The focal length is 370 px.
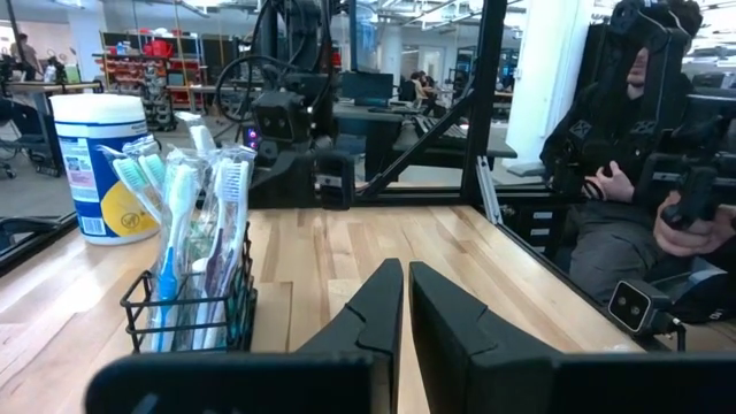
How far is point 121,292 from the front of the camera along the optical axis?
484mm

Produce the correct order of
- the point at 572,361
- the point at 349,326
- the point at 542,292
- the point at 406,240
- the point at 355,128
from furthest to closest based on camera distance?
the point at 355,128
the point at 406,240
the point at 542,292
the point at 349,326
the point at 572,361

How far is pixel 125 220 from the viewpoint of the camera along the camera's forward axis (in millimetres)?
604

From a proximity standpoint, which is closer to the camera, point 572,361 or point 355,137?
point 572,361

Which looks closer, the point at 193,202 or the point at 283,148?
the point at 193,202

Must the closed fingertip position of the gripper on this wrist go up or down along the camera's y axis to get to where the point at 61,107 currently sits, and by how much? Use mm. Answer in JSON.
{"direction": "up", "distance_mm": 169}

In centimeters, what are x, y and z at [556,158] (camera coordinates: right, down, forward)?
(49.0, -14.2, 98.4)

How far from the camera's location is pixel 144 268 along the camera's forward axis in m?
0.545

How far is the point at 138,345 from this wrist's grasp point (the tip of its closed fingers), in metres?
0.284

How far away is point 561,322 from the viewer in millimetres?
472

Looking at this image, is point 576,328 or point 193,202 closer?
point 193,202

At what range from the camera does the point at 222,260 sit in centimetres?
30.9

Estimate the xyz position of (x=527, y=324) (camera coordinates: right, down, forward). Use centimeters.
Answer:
(19.6, 14.2, 46.5)

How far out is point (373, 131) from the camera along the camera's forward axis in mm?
1288

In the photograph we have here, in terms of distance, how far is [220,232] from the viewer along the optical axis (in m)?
0.304

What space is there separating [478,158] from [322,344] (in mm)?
835

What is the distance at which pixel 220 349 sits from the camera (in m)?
0.313

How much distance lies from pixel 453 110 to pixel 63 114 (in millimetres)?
683

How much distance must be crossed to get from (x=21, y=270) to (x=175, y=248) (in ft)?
1.383

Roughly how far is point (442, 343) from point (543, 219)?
996 mm

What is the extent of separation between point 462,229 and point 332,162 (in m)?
0.417

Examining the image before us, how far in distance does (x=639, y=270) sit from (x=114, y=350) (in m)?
1.592

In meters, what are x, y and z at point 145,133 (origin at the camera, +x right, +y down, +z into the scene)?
(-0.370, -0.127, 0.605)

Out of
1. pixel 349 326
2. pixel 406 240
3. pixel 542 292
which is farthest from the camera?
pixel 406 240

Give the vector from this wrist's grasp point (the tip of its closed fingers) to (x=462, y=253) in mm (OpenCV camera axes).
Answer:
(148, 54, 536)

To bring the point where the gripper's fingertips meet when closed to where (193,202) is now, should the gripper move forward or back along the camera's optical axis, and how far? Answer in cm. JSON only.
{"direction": "forward", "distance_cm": 17.3}

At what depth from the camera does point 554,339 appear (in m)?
0.440
